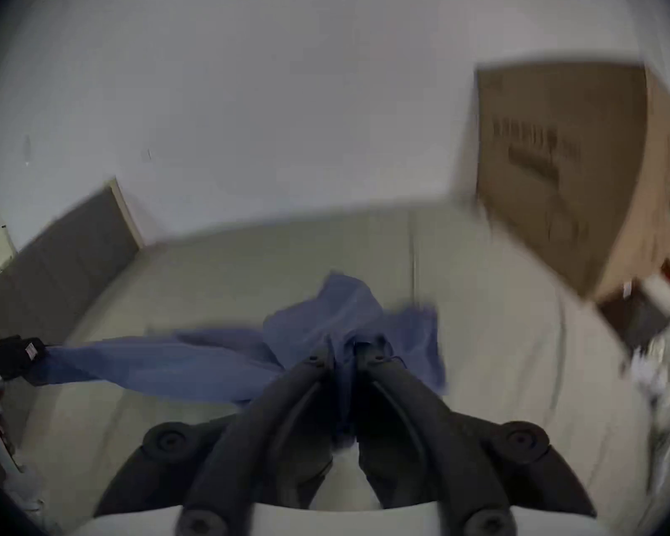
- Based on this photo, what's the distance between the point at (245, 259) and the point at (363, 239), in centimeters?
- Approx. 31.9 centimeters
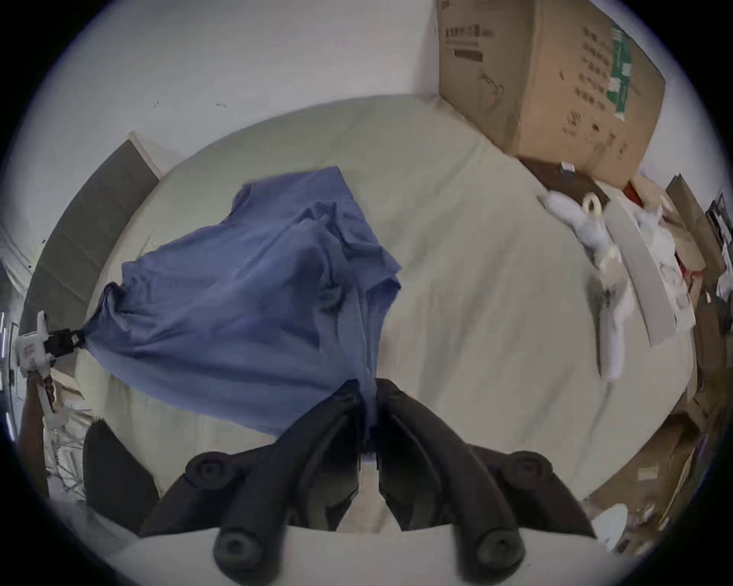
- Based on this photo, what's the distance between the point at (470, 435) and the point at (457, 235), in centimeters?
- Approx. 21.8 centimeters
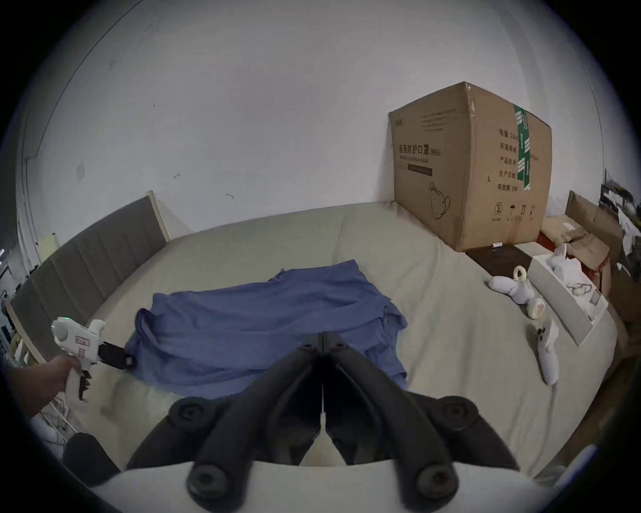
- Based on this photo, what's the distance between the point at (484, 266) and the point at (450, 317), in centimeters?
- Approx. 24.4 centimeters
